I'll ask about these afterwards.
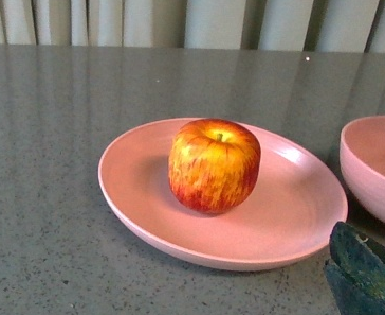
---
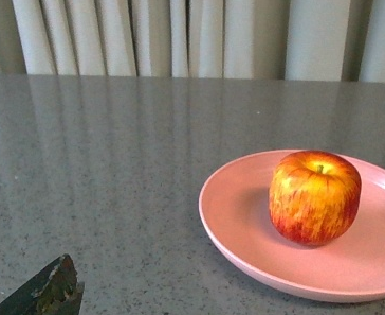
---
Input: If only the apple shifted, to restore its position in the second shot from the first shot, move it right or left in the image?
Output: right
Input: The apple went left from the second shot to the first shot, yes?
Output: yes
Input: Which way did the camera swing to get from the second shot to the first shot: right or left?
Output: right
